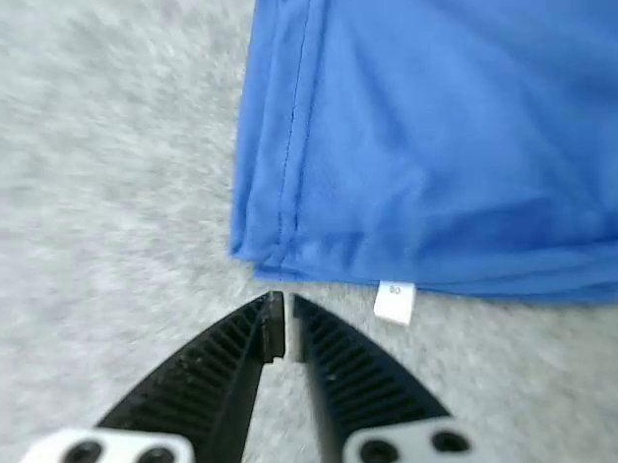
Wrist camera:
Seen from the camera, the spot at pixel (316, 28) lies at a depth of 17.7 cm.
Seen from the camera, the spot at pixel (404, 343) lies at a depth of 19.9 cm.
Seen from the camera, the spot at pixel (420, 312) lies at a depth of 19.7 cm.
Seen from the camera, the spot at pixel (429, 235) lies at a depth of 18.9 cm.
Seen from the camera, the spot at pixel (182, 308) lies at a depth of 19.7 cm.
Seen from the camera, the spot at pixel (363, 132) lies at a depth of 18.4 cm.
